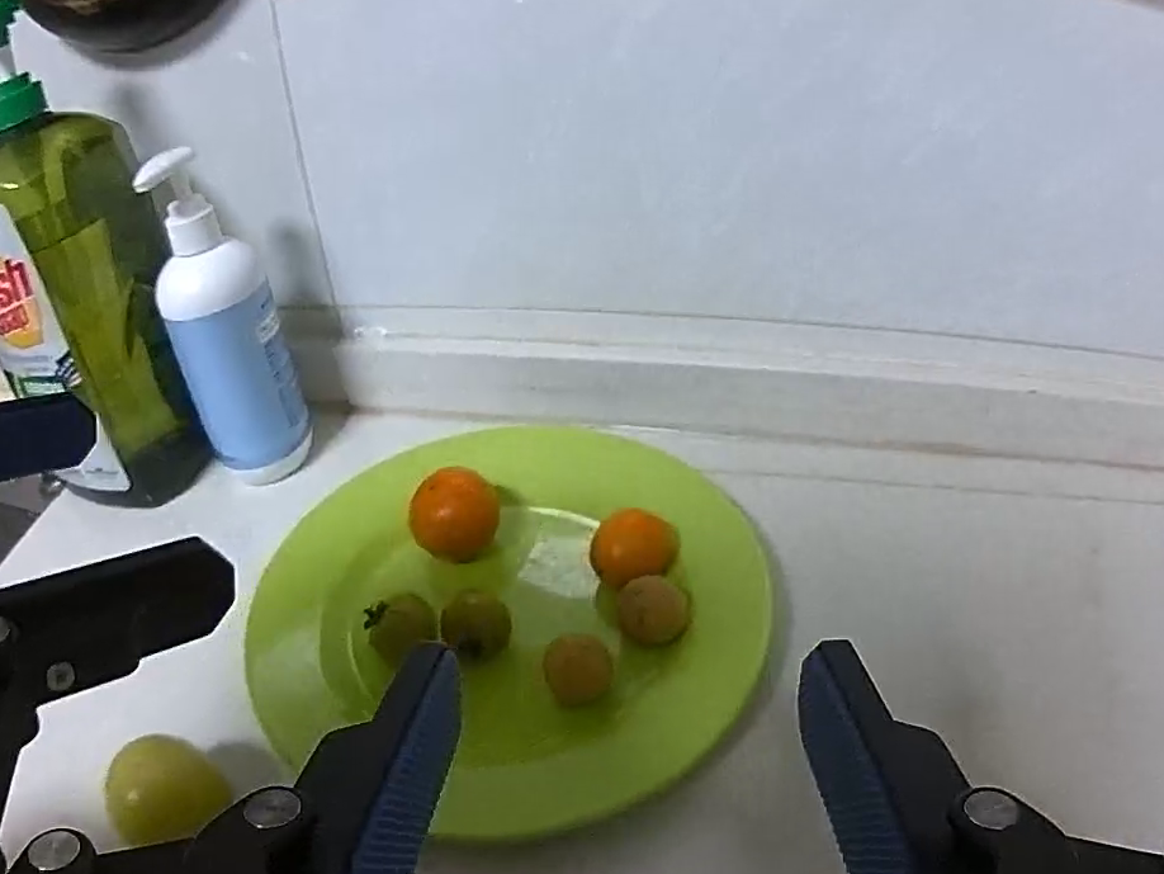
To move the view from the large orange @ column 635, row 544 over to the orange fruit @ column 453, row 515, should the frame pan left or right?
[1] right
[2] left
2
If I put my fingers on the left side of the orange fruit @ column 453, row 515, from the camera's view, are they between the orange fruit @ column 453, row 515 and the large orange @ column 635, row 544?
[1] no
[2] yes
1
